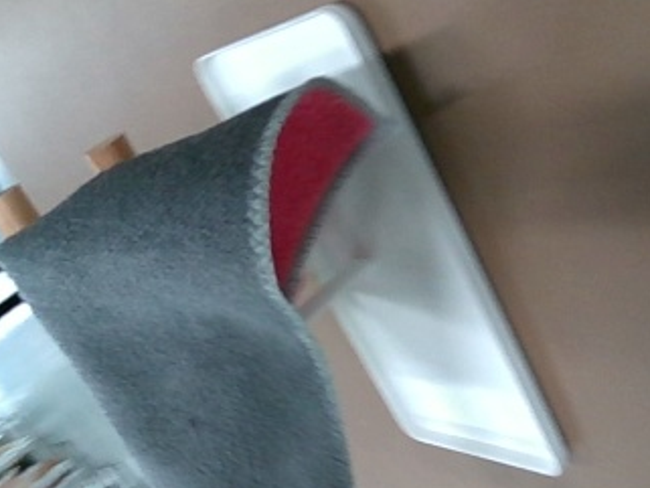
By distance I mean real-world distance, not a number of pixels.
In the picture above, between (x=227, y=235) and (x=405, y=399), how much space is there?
0.23 metres

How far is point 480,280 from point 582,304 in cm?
4.3

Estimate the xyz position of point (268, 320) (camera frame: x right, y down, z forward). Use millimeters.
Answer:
(-18, 24, 244)

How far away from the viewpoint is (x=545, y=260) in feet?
0.95

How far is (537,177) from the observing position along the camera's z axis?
0.27 metres

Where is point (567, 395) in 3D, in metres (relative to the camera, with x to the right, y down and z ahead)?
(0.104, 0.065, 0.333)

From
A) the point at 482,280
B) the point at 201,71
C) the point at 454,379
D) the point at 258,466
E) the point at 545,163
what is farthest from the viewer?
the point at 454,379

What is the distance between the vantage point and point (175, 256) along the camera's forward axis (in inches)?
9.18

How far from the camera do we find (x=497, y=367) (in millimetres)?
347

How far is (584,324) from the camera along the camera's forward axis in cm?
29.9

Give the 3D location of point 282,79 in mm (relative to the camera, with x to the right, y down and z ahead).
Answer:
(-17, -66, 321)

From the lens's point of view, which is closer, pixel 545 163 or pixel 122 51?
pixel 545 163

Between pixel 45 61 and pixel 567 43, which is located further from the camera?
pixel 45 61

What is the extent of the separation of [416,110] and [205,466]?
6.01 inches

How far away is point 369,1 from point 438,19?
28mm

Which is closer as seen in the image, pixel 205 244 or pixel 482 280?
pixel 205 244

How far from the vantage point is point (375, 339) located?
1.332 feet

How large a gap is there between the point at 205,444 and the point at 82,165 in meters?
0.30

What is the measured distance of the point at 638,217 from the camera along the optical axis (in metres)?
0.25

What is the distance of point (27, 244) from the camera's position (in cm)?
26.1

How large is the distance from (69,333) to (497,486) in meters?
0.26

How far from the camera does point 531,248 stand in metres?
0.29

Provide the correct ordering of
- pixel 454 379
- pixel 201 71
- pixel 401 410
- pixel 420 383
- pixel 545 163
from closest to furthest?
pixel 545 163 < pixel 201 71 < pixel 454 379 < pixel 420 383 < pixel 401 410
